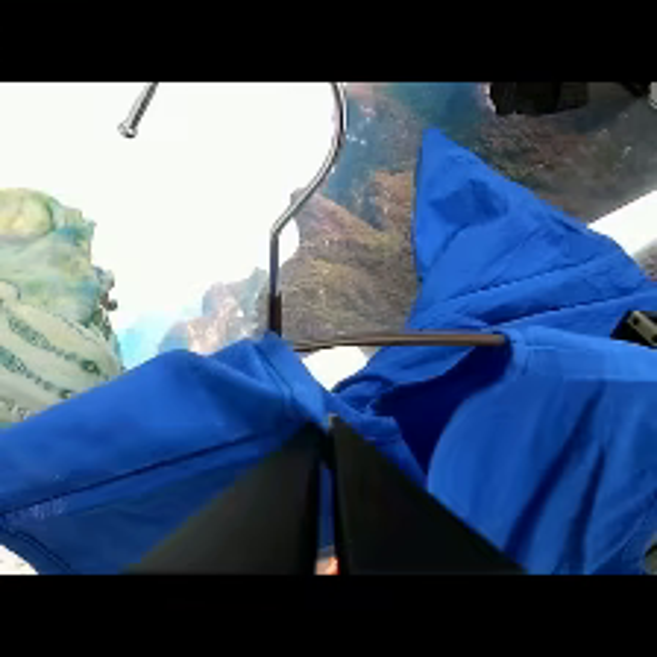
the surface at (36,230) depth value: 78cm
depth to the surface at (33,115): 87cm
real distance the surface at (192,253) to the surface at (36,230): 17cm
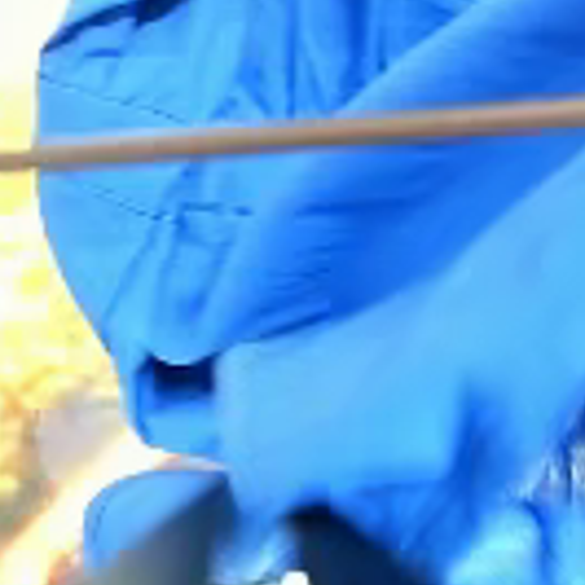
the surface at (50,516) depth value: 36cm
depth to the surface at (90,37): 32cm
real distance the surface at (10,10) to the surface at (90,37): 3cm
